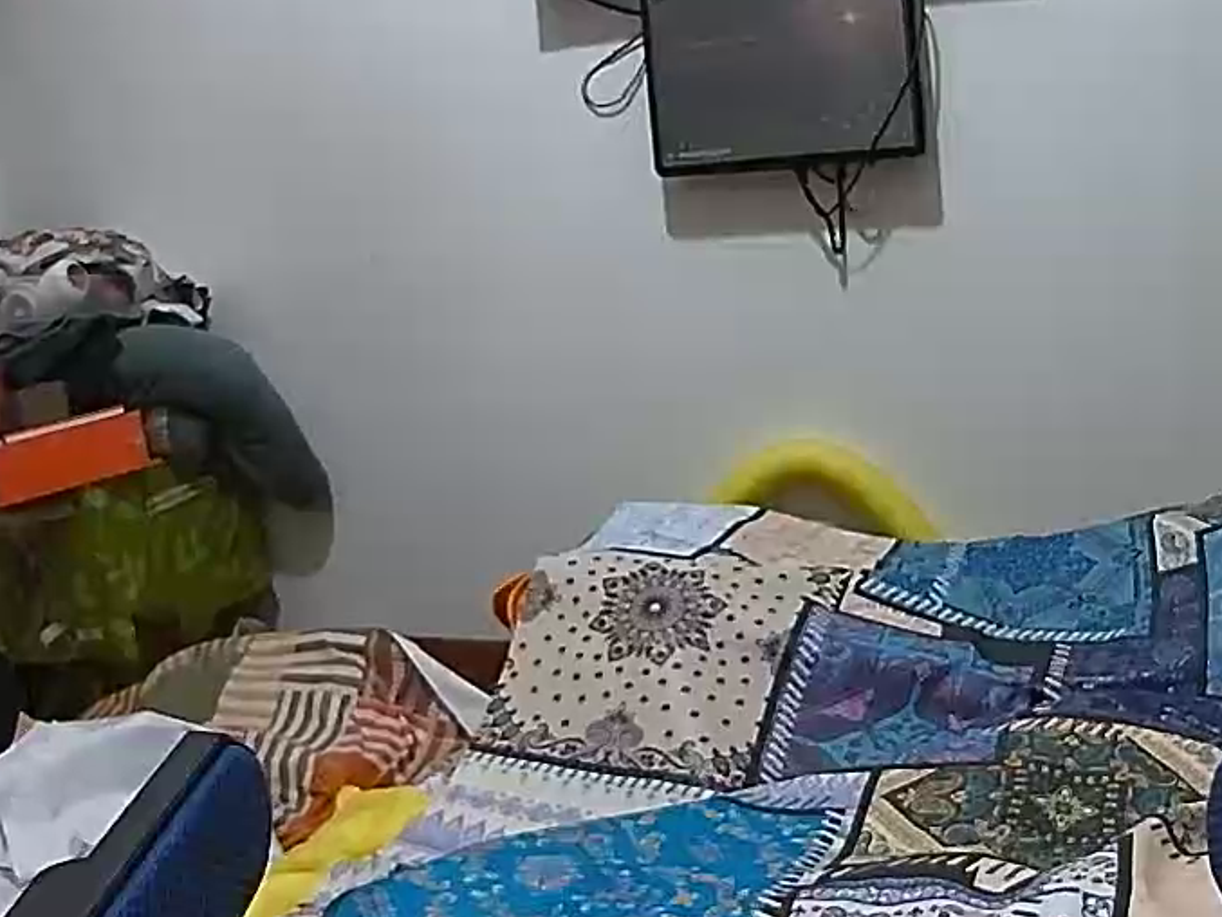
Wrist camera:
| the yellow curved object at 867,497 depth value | 169.2 cm. |
